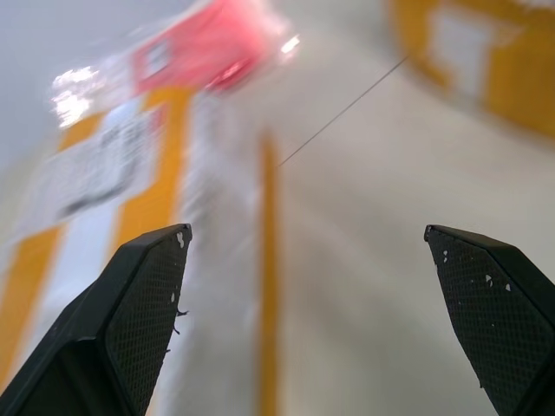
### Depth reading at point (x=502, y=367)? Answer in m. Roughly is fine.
0.07

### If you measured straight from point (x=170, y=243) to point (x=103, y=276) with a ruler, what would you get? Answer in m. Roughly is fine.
0.02

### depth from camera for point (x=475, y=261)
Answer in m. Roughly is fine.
0.08

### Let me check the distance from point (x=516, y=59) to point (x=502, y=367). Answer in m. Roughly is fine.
0.18

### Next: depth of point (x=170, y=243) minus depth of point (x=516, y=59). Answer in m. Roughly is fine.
-0.10

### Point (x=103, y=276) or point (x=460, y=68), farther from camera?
point (x=460, y=68)

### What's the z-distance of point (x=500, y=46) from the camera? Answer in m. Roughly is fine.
0.19

